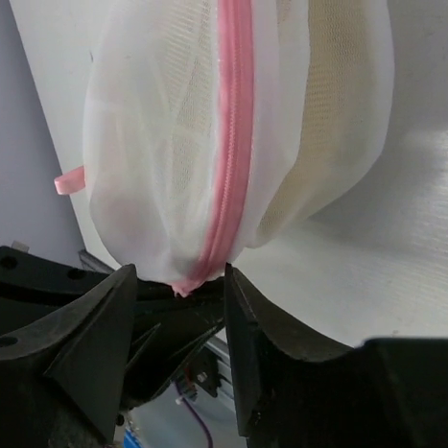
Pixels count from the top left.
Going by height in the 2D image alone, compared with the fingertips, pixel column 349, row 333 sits lower.
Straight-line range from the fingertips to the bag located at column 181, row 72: 83 mm.
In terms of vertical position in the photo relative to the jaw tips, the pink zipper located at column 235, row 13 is further up.
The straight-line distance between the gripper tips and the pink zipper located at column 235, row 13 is 92 mm.
